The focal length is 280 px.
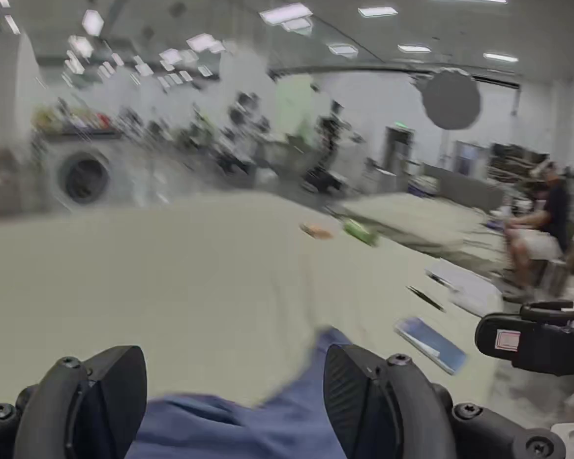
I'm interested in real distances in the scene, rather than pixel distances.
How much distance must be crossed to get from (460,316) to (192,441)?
0.612 meters

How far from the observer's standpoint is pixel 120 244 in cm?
64.5

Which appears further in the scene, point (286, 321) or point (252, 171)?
point (252, 171)

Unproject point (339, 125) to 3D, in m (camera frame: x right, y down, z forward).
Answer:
(0.913, -1.721, 4.442)

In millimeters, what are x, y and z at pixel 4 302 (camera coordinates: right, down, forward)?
(-517, 146, 321)

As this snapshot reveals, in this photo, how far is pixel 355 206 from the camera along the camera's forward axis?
1996 mm

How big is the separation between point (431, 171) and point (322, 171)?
186.0 cm

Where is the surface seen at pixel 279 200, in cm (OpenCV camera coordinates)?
(-3.4, -14.0, 134.2)

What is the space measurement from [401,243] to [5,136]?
7201mm

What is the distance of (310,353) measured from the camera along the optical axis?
0.428m

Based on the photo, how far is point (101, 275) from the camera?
50.0cm

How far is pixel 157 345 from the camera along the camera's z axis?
0.375m

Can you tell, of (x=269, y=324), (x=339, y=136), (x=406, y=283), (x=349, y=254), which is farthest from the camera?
(x=339, y=136)

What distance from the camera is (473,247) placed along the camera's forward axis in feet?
4.933

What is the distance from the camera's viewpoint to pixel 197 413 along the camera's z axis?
0.280 metres

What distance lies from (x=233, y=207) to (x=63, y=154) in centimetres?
139.2

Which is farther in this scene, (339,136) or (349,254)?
(339,136)

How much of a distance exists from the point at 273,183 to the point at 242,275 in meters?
4.308

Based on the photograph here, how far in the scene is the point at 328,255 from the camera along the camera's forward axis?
32.04 inches

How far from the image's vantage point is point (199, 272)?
0.602 m

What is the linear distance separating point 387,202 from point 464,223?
26.90 inches

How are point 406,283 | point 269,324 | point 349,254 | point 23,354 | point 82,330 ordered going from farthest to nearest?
point 349,254, point 406,283, point 269,324, point 82,330, point 23,354

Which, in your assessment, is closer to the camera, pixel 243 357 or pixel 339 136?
pixel 243 357
